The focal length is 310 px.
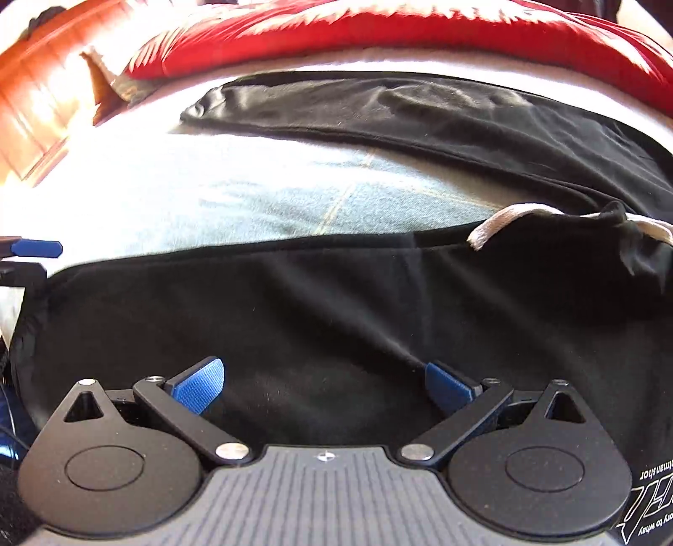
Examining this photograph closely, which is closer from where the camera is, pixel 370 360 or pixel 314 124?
pixel 370 360

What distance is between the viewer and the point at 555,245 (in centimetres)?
16.4

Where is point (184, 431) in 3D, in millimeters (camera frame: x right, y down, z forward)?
(-34, 34, 63)

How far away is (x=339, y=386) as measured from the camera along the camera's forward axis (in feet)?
0.522

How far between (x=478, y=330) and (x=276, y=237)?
154 millimetres

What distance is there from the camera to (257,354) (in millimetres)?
178

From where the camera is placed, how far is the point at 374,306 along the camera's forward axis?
180 mm

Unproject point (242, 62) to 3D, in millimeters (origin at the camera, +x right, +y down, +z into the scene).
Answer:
(-211, -559, 605)

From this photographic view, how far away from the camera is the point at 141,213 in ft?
0.999

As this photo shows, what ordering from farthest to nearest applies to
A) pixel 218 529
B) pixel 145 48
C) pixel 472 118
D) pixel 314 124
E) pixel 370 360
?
pixel 145 48 > pixel 314 124 > pixel 472 118 > pixel 370 360 > pixel 218 529

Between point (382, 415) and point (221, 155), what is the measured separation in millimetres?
326

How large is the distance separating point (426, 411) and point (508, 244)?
0.380 ft

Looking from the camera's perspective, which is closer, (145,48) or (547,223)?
(547,223)

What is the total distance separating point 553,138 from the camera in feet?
0.755

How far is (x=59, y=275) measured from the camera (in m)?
0.258

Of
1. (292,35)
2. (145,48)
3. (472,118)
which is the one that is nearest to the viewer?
(472,118)

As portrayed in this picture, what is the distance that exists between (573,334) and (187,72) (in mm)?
1016

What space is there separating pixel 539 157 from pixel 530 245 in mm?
111

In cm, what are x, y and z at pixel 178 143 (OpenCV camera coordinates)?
(-22.2, -21.7, 39.4)

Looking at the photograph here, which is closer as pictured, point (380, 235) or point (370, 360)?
point (370, 360)

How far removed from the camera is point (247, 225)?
0.804 feet

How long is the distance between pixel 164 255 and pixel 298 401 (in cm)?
17.2

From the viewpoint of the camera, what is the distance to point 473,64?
375 millimetres
